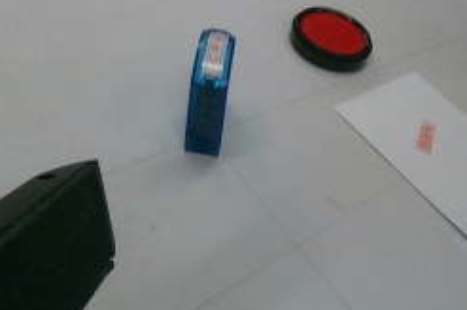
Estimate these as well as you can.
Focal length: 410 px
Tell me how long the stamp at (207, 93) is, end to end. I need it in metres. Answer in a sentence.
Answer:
Tip to tip, the stamp at (207, 93) measures about 0.070 m.
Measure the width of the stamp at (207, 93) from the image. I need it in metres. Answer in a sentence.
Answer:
The stamp at (207, 93) is approximately 0.018 m in width.
